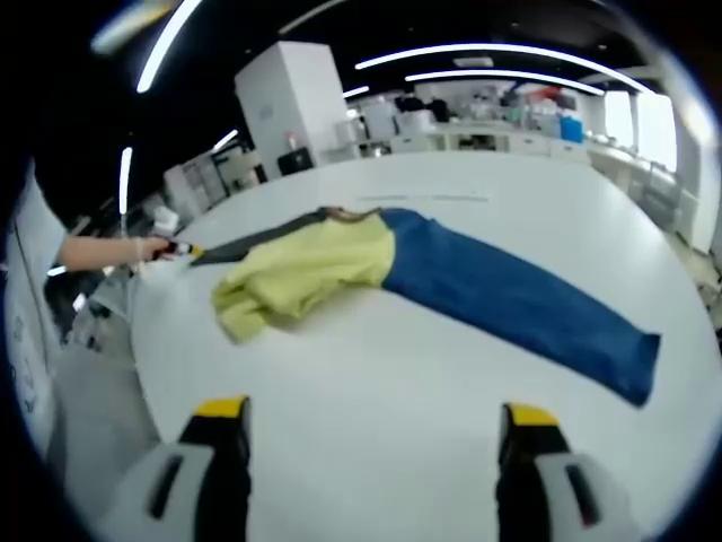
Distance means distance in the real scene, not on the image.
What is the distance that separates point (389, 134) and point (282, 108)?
1.383 metres

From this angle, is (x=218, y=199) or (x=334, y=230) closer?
(x=334, y=230)

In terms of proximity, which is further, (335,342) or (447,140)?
(447,140)

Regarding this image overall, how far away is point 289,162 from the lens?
233.2 centimetres

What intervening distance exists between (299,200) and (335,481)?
725 millimetres

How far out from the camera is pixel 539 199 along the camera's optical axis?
0.359 m

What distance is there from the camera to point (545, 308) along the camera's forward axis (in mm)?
179

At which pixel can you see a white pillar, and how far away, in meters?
[288,107], 2.052 meters

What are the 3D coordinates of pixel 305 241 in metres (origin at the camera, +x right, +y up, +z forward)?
(-0.113, 0.087, 0.391)

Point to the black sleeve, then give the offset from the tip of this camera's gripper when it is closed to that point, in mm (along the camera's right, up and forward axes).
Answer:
[254,239], offset (-283, 175, 370)

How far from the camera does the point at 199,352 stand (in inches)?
9.75

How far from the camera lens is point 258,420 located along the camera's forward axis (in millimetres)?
164

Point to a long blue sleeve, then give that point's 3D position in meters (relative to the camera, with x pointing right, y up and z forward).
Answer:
(508, 299), at (0.132, -0.008, 0.200)

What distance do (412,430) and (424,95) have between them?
6815mm

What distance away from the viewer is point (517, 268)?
228 mm

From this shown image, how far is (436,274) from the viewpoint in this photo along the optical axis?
0.823 feet

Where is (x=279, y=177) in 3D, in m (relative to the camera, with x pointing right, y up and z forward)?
(-1.239, 1.539, 2.774)

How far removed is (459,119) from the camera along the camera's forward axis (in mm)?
4108

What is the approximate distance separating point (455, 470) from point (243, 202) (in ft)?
4.421

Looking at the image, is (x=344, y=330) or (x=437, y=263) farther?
(x=437, y=263)
